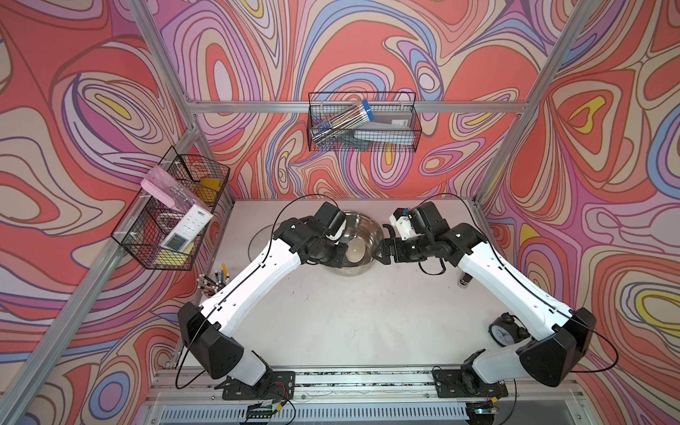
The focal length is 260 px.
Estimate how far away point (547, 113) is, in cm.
85.4
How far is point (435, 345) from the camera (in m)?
0.821
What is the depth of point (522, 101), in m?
0.915
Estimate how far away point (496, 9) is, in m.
0.731
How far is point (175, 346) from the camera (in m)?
0.857
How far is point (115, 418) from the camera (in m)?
0.632
